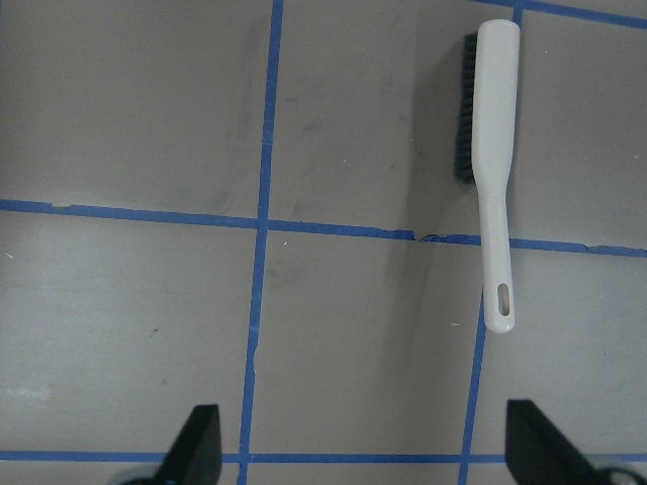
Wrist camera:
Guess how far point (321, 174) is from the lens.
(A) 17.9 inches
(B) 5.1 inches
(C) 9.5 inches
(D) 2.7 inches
A
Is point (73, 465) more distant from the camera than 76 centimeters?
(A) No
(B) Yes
A
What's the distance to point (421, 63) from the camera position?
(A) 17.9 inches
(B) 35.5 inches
A
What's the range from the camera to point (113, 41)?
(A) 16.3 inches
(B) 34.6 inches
A
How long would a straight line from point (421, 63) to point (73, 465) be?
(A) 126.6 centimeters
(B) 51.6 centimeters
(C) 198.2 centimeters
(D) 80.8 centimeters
B
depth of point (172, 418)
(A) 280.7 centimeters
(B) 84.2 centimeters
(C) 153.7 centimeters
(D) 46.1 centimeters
D
